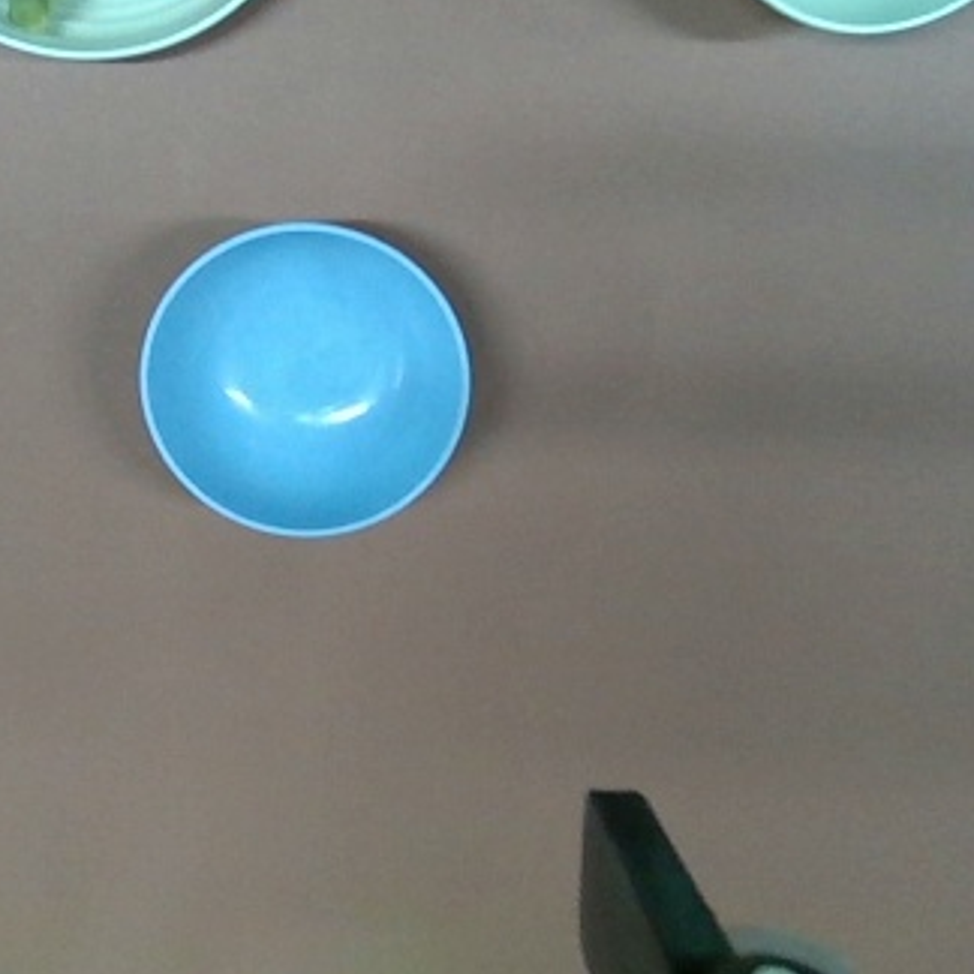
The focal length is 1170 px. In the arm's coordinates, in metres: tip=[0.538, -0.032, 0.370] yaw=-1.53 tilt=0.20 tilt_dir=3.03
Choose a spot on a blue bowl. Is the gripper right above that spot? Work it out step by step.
Blue bowl: at (302, 377)
Where the gripper would land: (316, 323)
Offset right in the image ~ -0.007 m
Offset up in the image ~ -0.024 m
Image right, in the arm's axes = (cos(yaw), sin(yaw)) = (cos(-1.53), sin(-1.53)) = (0.041, -0.999)
Image up, in the arm's axes = (-sin(yaw), cos(yaw)) = (0.999, 0.041)
Move = offset right * image right + offset up * image up = -0.007 * (0.041, -0.999) + (-0.024) * (0.999, 0.041) = (-0.024, 0.006) m
Target = tip + move = (0.538, -0.032) + (-0.024, 0.006) = (0.514, -0.026) m
Distance to move = sqrt((-0.024)**2 + 0.006**2) = 0.025 m
Lined up (within 0.02 m)? 0.025 >= 0.02, so no
